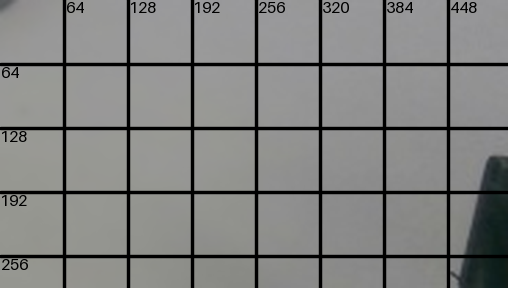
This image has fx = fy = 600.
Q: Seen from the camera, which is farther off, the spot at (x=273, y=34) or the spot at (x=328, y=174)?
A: The spot at (x=273, y=34).
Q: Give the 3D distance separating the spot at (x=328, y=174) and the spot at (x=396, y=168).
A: 2.1 cm.
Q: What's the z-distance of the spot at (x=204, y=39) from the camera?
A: 25.3 cm.
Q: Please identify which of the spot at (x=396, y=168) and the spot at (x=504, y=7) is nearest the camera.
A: The spot at (x=396, y=168).
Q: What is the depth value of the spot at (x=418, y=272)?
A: 18.0 cm.
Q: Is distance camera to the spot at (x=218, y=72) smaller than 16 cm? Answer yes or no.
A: No.
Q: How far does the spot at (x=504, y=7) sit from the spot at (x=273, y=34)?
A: 8.4 cm.
